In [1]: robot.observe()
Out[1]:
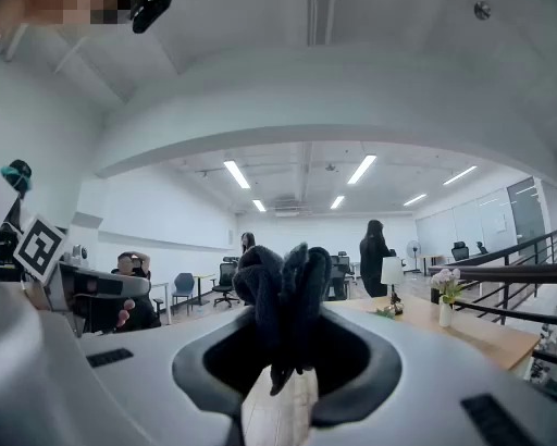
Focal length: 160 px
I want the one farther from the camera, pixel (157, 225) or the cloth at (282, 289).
pixel (157, 225)

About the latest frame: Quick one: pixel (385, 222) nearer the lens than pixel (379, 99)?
no

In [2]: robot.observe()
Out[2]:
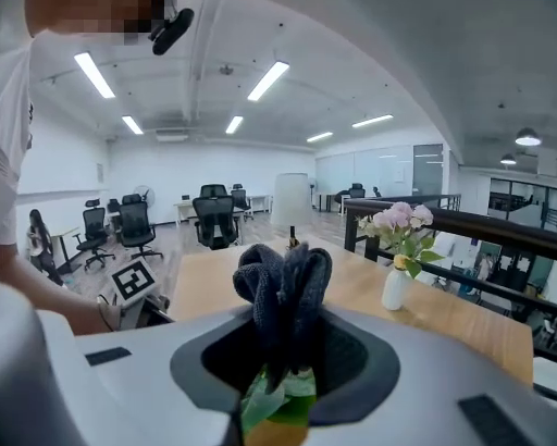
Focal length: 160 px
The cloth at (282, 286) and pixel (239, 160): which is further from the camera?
pixel (239, 160)

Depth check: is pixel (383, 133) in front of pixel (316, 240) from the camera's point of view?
no

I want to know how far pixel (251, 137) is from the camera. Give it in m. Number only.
5.32

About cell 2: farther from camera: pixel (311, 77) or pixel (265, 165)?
pixel (265, 165)

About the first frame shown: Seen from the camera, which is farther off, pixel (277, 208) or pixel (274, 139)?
pixel (277, 208)

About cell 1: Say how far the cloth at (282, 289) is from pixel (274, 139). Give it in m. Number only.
1.40

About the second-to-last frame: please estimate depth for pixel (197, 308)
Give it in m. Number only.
3.28

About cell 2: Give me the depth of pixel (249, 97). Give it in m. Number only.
2.56

